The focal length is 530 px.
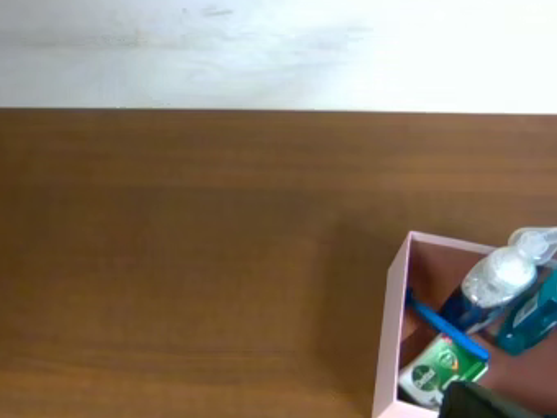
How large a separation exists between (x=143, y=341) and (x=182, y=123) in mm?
348

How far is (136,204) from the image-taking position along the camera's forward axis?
71.2cm

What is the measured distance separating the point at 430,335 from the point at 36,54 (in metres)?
0.636

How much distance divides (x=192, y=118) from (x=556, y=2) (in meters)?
0.484

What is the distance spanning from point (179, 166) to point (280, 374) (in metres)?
0.327

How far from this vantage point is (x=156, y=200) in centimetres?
71.8

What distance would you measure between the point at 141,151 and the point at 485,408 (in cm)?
72.7

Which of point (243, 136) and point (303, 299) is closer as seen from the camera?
point (303, 299)

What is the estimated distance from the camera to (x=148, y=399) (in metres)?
0.564

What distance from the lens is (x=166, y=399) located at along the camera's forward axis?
22.28 inches

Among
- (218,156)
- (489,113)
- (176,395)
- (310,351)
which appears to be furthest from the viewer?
(489,113)

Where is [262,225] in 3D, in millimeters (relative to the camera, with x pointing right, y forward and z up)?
(-23, 706, -22)

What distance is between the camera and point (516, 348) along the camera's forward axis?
2.010 ft

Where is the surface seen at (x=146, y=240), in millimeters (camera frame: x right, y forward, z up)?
(-174, 680, -41)

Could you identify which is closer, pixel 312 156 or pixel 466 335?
pixel 466 335

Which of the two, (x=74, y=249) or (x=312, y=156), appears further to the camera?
(x=312, y=156)

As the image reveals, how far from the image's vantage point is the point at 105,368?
1.901 ft

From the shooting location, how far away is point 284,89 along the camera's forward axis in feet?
2.619

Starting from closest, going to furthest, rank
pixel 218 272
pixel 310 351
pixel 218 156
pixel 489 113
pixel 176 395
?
pixel 176 395, pixel 310 351, pixel 218 272, pixel 218 156, pixel 489 113

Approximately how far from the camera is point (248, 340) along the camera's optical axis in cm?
61.3

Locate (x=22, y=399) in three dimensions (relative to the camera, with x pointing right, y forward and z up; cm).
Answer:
(-28.5, 55.0, -21.3)

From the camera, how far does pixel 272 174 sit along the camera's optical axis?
0.755 metres

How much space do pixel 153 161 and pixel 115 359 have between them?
29.6cm
